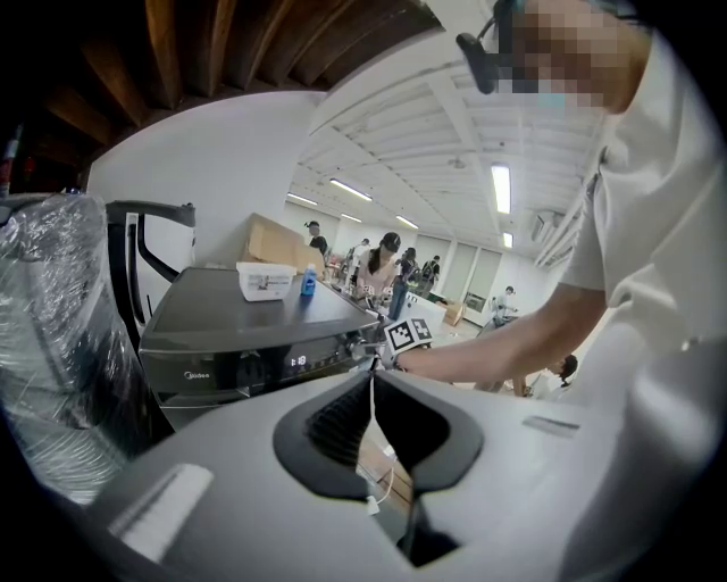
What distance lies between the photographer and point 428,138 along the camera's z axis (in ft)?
5.30

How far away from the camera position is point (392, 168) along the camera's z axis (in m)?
2.67

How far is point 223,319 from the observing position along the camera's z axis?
301 mm

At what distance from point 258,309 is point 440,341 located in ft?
10.85

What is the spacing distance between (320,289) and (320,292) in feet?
0.15

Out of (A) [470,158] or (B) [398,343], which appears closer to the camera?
(B) [398,343]

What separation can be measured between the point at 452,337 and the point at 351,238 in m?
3.91

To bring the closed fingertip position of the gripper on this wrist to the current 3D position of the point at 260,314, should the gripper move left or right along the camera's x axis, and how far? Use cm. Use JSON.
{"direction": "left", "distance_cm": 27.3}

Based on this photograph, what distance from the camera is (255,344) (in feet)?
0.90

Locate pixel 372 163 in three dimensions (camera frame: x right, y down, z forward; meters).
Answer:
(0.075, -2.227, 2.639)

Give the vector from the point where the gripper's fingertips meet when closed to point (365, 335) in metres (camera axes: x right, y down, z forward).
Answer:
(-0.016, 0.089, 0.386)

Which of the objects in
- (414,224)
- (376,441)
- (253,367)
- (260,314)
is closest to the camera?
(253,367)

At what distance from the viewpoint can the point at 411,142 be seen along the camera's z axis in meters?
1.81

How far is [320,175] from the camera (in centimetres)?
371.1

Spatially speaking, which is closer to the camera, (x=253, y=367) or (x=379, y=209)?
(x=253, y=367)

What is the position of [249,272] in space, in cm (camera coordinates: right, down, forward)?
(-30.4, -4.1, 38.6)

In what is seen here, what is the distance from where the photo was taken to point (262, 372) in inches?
11.29

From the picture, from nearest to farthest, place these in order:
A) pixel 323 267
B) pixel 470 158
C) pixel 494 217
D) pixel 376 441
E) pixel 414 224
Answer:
pixel 376 441 < pixel 323 267 < pixel 470 158 < pixel 494 217 < pixel 414 224

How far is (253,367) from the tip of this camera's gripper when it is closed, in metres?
0.29

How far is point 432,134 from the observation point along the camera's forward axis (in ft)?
5.03

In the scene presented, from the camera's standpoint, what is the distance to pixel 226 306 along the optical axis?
35.4cm

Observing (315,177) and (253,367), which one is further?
(315,177)

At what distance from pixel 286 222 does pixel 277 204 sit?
4103 millimetres

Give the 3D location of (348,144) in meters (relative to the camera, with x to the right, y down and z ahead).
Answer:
(-0.311, -2.273, 2.228)

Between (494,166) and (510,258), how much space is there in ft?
11.24

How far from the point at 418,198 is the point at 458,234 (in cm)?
164.4

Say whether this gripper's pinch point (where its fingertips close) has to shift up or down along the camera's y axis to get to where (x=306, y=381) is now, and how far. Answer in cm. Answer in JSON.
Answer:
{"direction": "down", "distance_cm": 17.3}
